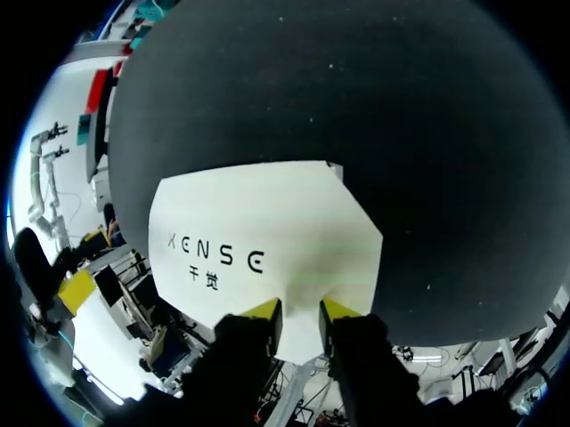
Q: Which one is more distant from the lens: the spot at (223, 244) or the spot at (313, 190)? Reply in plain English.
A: As for the spot at (223, 244) and the spot at (313, 190), the farther away is the spot at (223, 244).
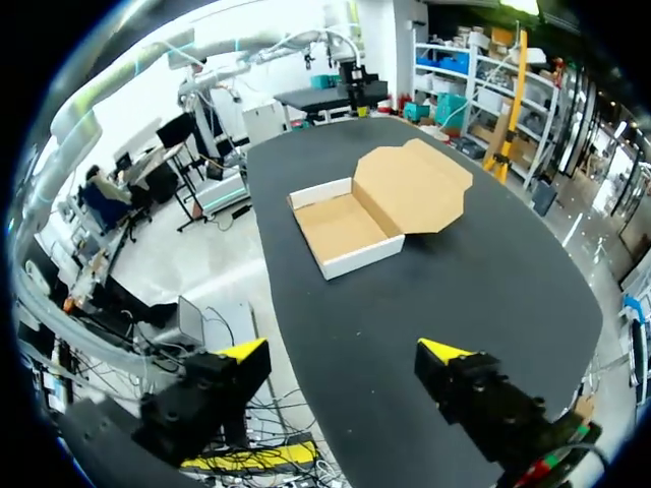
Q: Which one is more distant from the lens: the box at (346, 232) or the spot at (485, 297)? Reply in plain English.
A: As for the box at (346, 232) and the spot at (485, 297), the farther away is the box at (346, 232).
